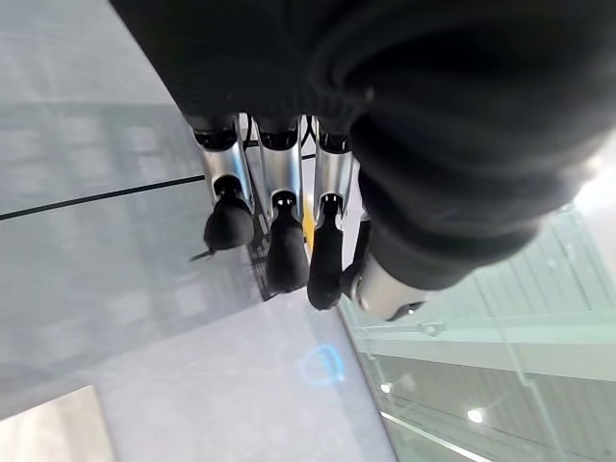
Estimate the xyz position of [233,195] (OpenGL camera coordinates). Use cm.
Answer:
(-3.4, 2.3, -12.9)

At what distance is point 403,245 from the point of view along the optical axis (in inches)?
2.78

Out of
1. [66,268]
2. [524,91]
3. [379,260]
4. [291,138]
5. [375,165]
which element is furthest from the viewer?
[66,268]

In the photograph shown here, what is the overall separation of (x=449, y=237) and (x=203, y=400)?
369 millimetres

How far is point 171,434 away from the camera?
327mm

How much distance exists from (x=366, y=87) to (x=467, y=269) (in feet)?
0.151

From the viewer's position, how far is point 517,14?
1.30 inches

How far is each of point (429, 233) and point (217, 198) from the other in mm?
93

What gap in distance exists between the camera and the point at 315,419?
0.390m

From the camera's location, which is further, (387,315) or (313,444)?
(313,444)

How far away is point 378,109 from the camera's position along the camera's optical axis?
5.3cm

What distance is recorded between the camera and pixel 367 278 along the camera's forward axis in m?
0.102

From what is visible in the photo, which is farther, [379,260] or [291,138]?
[291,138]

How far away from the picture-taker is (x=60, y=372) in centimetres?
30.6

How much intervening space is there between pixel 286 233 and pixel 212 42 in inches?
3.49

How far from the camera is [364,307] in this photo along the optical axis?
11.5 cm

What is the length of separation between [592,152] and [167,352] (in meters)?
0.392

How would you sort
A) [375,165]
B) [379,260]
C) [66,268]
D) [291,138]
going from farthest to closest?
[66,268] > [291,138] > [379,260] > [375,165]

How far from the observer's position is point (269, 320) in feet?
1.320

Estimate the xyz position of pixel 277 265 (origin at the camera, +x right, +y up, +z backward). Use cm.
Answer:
(-1.6, -0.7, -13.3)

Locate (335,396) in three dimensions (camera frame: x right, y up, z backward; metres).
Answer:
(0.030, -0.201, -0.409)

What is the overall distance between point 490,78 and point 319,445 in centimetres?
43.9

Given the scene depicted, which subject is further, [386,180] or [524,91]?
[386,180]
